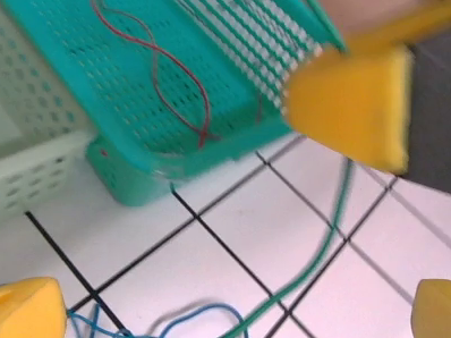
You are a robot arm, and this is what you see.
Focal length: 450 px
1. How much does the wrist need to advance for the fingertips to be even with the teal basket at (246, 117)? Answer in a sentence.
Along the tool axis, the teal basket at (246, 117) sits beyond the tool tip by 34 cm.
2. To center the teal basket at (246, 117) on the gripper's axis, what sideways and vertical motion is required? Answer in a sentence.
To center the teal basket at (246, 117) on the tool axis, the gripper moves 1 cm to the right and 11 cm down.
